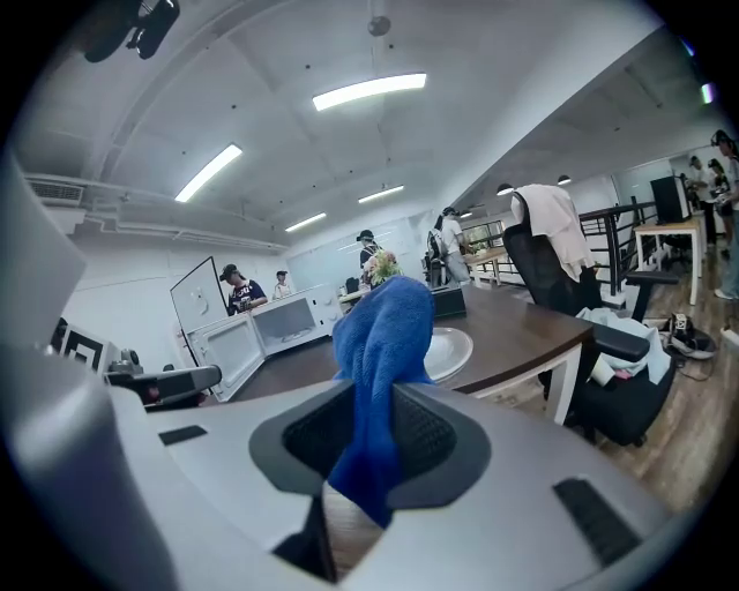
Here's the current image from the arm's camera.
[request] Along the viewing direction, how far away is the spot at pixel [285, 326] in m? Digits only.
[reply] 0.95
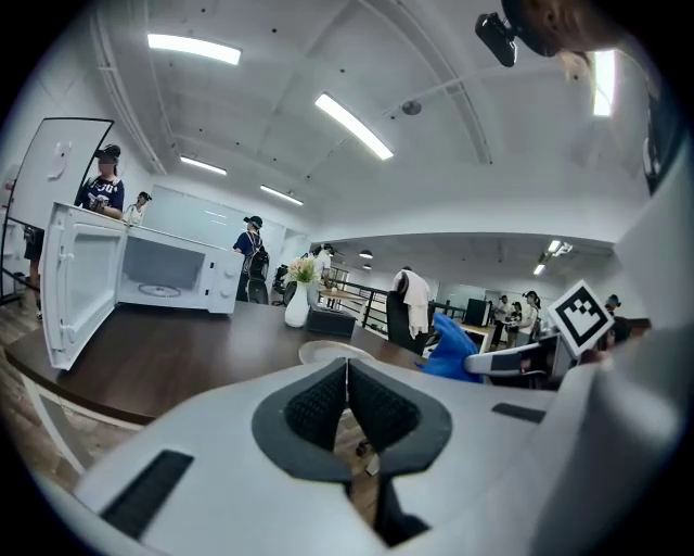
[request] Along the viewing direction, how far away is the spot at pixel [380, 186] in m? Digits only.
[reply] 3.70
